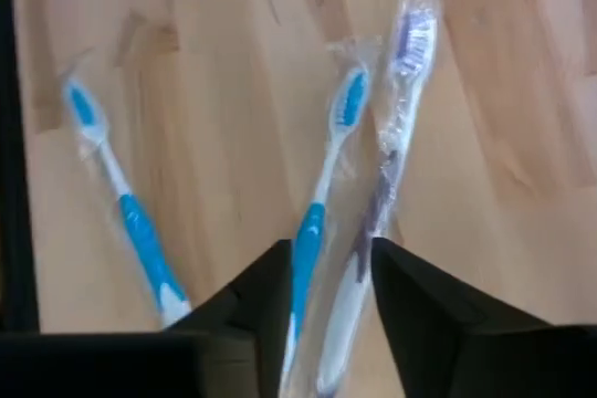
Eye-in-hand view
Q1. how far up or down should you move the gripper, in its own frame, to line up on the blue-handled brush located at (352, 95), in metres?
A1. Go 0.041 metres up.

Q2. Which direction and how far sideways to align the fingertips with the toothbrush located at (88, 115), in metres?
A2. About 0.120 metres to the left.

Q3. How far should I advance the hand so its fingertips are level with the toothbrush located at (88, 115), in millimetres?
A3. Around 89 millimetres to go.

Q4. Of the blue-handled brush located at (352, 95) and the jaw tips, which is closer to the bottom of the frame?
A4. The jaw tips are nearer the bottom of the frame than the blue-handled brush located at (352, 95).

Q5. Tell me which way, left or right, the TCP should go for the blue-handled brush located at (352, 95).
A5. right

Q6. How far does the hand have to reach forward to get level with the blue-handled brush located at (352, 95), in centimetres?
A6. Roughly 6.8 centimetres.

